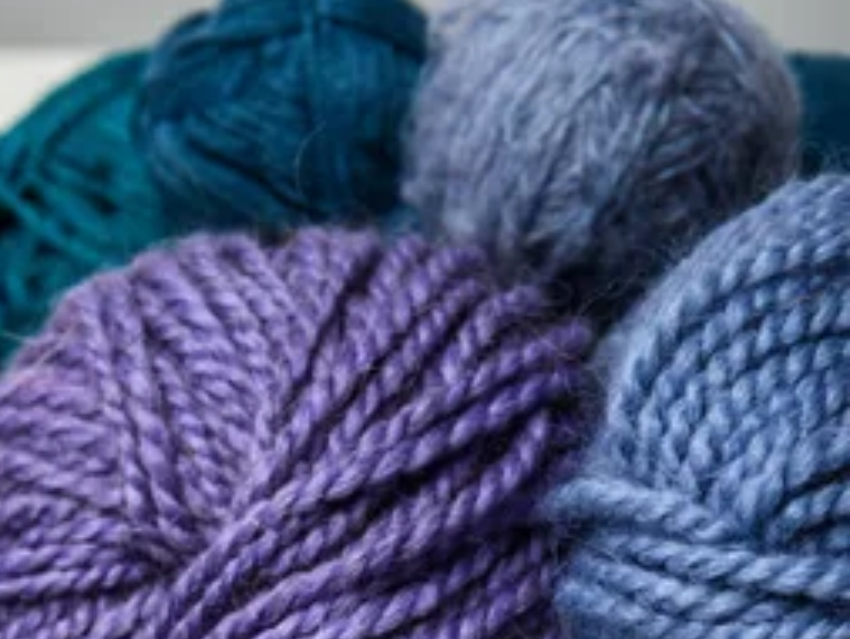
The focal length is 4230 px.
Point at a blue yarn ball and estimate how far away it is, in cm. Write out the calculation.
Pixel: (596, 126)
Edge pixels: (408, 156), (797, 95)
Span in the image = √((797 − 408)² + (156 − 95)²) = 394 px
Physical span ≈ 8.1 cm
Depth = focal length × physical span / span in the image = 4230 × 8.1 / 394 = 87.0 cm
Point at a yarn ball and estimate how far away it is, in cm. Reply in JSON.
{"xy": [287, 539], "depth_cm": 77.9}
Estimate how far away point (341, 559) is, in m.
0.776
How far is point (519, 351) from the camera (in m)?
0.797
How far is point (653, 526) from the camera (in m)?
0.762
